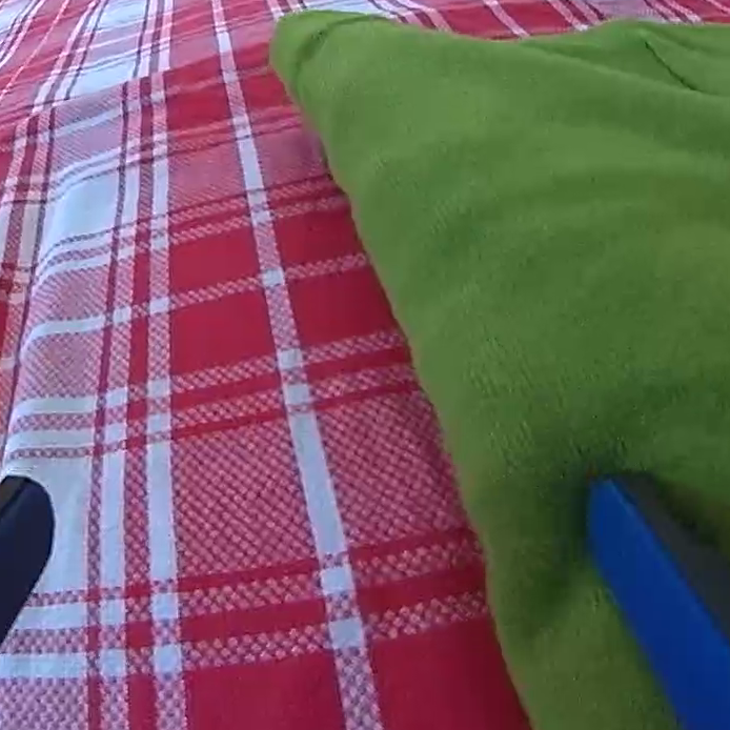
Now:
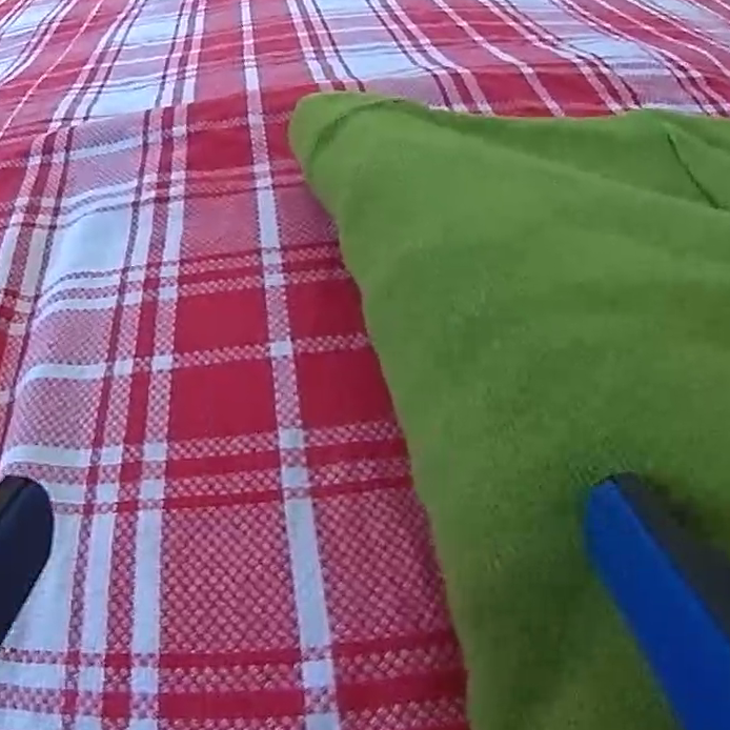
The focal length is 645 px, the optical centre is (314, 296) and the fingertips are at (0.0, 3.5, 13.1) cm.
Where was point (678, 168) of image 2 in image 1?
[658, 67]
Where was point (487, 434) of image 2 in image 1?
[487, 328]
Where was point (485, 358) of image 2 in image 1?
[479, 251]
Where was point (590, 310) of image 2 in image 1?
[578, 200]
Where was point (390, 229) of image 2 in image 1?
[376, 142]
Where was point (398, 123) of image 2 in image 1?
[376, 35]
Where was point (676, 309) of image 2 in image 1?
[665, 196]
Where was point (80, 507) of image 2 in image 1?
[90, 449]
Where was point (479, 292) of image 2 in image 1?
[468, 191]
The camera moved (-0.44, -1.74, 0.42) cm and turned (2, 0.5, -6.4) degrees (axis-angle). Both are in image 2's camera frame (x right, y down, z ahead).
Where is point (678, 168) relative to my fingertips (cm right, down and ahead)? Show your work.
In image 1: (658, 67)
Lens distortion: too large to triangulate
Depth ≈ 21.4 cm
Right of the camera ≈ 13.9 cm
Down from the camera ≈ -4.8 cm
Offset = (right, down, depth) - fingertips = (13.9, -4.8, 21.4) - (0.0, 3.5, 13.1) = (13.9, -8.3, 8.3) cm
Between the fingers? no
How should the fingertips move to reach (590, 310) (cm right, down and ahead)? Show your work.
In image 1: (578, 200)
Lens distortion: too large to triangulate
Depth ≈ 14.9 cm
Right of the camera ≈ 6.8 cm
Down from the camera ≈ 0.4 cm
Offset = (right, down, depth) - fingertips = (6.8, 0.4, 14.9) - (0.0, 3.5, 13.1) = (6.8, -3.1, 1.8) cm
Between the fingers? no
